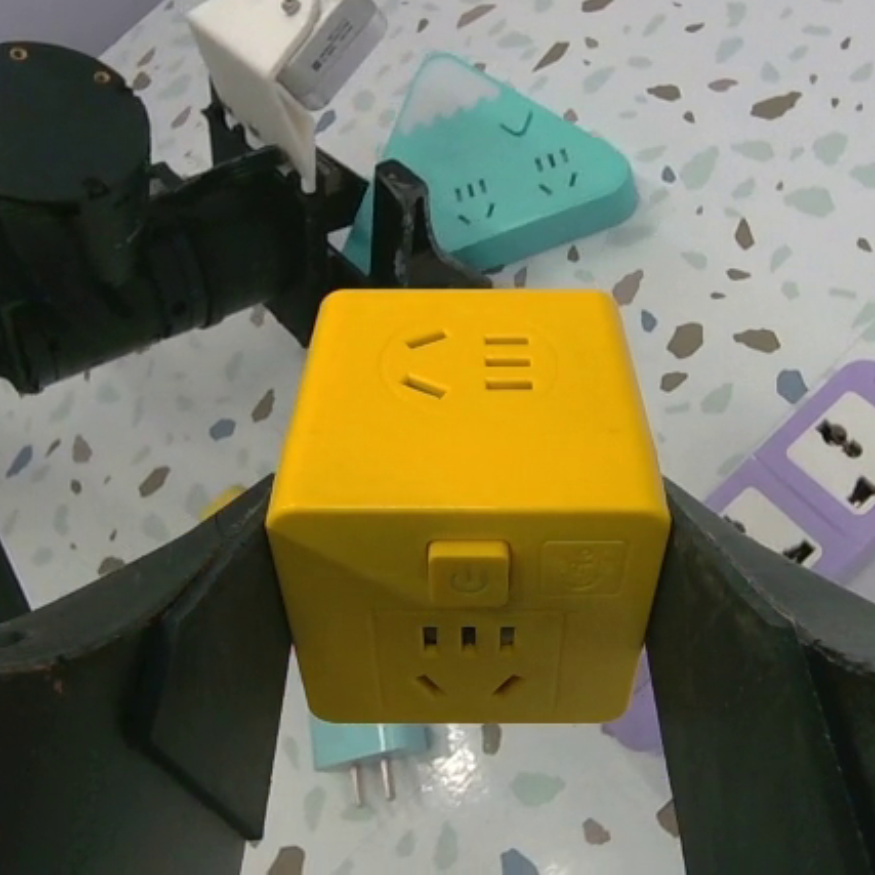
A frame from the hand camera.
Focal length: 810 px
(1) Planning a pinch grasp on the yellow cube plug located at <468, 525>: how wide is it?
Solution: Around 5.6 cm, I'd say.
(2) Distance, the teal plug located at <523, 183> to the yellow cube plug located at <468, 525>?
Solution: Looks like 30.0 cm.
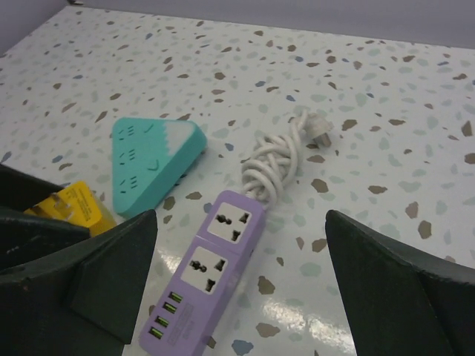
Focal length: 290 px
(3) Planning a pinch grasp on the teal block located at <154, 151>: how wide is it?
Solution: Around 9.1 cm, I'd say.
